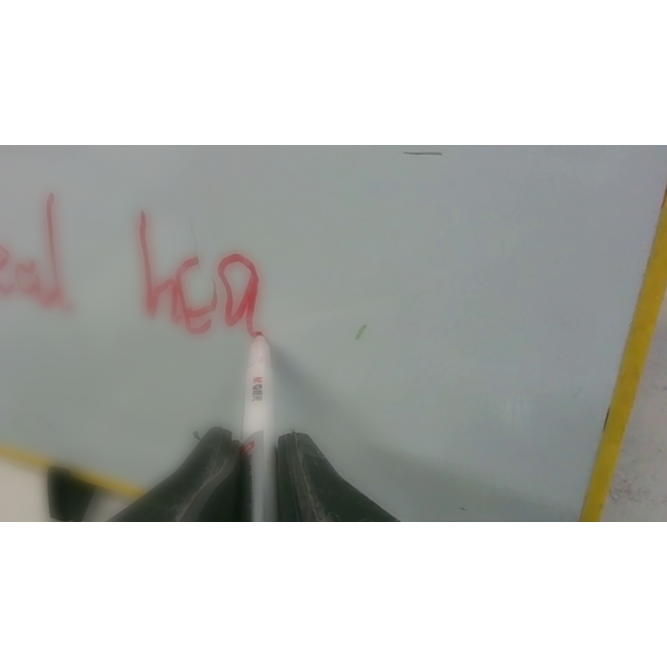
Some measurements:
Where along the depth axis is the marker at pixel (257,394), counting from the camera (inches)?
6.5
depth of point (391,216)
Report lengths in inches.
7.2
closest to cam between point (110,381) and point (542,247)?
point (542,247)
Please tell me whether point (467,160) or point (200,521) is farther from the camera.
point (467,160)
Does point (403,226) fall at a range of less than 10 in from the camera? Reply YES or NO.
YES
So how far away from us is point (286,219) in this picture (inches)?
7.7
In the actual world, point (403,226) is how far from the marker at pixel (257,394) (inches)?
2.9
